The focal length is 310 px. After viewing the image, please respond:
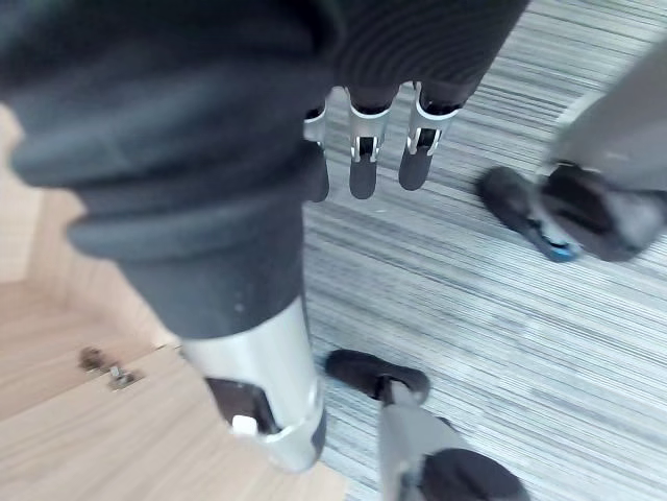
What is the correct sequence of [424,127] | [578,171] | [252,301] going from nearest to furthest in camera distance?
[252,301], [424,127], [578,171]

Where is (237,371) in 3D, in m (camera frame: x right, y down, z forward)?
(-0.024, 0.029, 0.086)

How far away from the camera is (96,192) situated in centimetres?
6.5

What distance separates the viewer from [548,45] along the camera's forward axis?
19.19 inches

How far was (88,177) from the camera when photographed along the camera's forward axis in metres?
0.062

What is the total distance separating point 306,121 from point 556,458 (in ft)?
2.231

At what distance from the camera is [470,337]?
549mm

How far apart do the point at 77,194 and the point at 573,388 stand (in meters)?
0.680

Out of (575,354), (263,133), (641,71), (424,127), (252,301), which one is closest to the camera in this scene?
(263,133)

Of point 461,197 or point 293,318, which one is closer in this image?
point 293,318

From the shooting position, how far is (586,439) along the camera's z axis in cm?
51.6

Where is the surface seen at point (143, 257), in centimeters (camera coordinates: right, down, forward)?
(-4.1, -0.1, 7.2)

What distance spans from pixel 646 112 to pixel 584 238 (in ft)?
0.338

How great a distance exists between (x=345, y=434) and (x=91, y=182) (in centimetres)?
65.7

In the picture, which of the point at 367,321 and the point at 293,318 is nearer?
the point at 293,318

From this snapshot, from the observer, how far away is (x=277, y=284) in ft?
0.282

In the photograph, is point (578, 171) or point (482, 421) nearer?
point (578, 171)

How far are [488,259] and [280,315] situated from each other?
534 mm

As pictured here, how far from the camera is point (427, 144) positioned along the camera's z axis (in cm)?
17.2

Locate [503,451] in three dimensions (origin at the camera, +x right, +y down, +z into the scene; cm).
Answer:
(31.3, 32.7, 54.9)

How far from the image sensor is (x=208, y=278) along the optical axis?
0.078 metres

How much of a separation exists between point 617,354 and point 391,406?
1.258 ft

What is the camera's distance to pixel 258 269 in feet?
0.265
